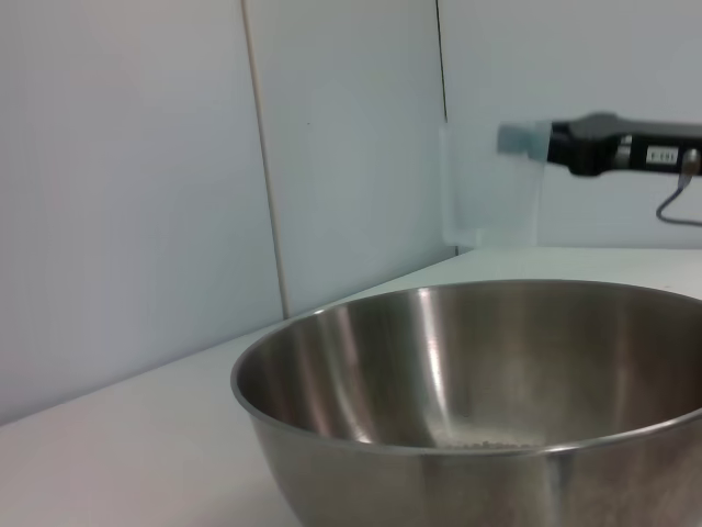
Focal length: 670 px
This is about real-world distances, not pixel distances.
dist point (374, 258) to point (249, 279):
216 mm
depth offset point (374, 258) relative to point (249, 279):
161 mm
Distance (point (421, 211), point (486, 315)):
565 mm
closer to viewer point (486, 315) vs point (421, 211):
point (486, 315)
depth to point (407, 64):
905 mm
